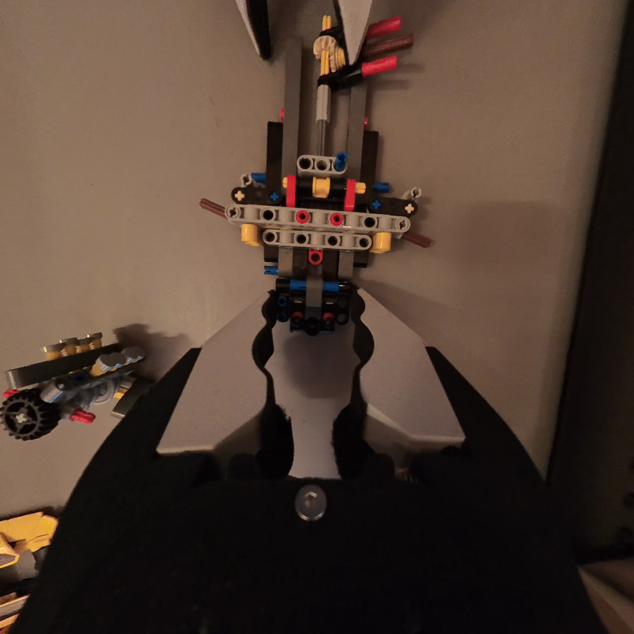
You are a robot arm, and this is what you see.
Operator: Depth-wise, which is further back, the grey table at (137, 137) or the black gear wheel at (36, 404)?
Robot: the grey table
Operator: Depth-wise, which is further back, the surface at (589, 422) or the surface at (461, 461)?
Robot: the surface at (589, 422)
Operator: Depth-wise, which is further back, the surface at (160, 54) or the surface at (129, 620)?
Robot: the surface at (160, 54)
Operator: What depth would a depth sensor at the camera report for the surface at (100, 6)?
Robot: approx. 14.0 cm
Operator: What's the camera's distance to the surface at (537, 141)?
Robot: approx. 14.5 cm
Operator: distance camera the surface at (179, 318)
Robot: approx. 16.1 cm
Operator: The black gear wheel at (36, 404) to the grey table at (137, 137), how far?
Robot: approx. 14.2 cm
